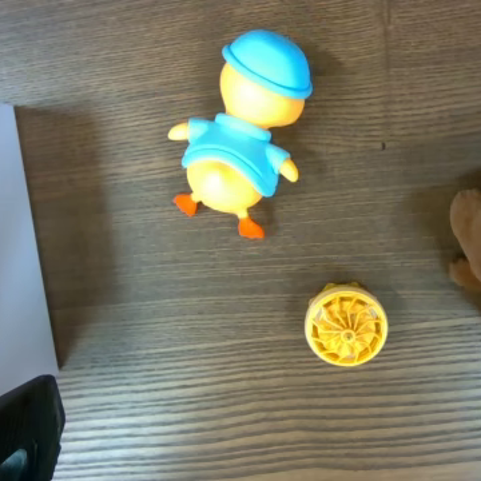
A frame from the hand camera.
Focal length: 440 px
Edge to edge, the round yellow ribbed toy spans 50mm.
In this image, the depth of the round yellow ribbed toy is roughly 267mm.
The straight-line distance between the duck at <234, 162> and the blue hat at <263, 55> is 58mm.
